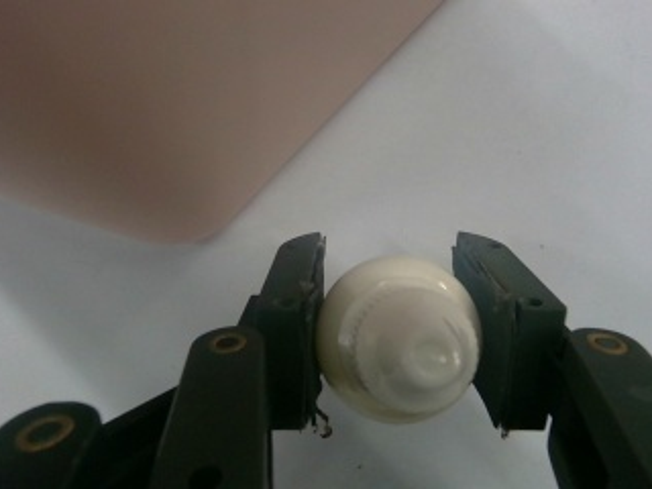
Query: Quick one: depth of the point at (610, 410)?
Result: 5.2 cm or so.
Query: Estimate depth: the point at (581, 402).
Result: Roughly 6.0 cm from the viewpoint.
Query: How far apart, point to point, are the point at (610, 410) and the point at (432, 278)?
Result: Close to 3.5 cm.
